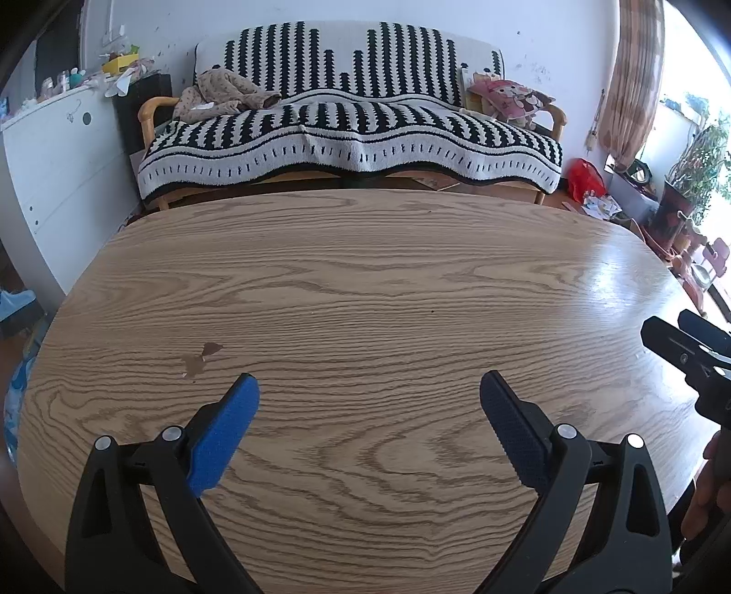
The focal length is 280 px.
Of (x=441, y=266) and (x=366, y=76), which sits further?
(x=366, y=76)

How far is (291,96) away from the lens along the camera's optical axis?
100.8cm

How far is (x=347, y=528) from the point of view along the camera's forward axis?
0.417 feet

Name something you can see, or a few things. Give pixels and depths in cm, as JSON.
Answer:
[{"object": "small brownish stain", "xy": [201, 359], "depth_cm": 20.2}, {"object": "wooden-armed sofa", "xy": [352, 128], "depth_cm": 75.1}, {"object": "tabletop", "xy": [366, 283], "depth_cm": 27.3}]

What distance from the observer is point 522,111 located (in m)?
0.876

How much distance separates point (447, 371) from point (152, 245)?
40.4 centimetres

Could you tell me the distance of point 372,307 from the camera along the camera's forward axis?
9.92 inches

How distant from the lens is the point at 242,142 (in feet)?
2.352

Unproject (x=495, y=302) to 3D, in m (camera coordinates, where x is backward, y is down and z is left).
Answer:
(-0.263, 0.007, -0.131)

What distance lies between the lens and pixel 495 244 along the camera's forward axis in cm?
33.6

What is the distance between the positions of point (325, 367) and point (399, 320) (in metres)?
0.076

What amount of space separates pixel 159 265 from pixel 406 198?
360 millimetres

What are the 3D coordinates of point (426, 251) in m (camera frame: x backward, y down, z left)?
(-0.314, -0.051, -0.068)

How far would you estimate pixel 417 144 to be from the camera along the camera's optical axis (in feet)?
2.645

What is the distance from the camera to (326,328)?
234mm

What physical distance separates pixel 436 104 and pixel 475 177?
0.550 meters

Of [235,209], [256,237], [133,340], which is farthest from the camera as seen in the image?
[235,209]

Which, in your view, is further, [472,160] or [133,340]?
[472,160]
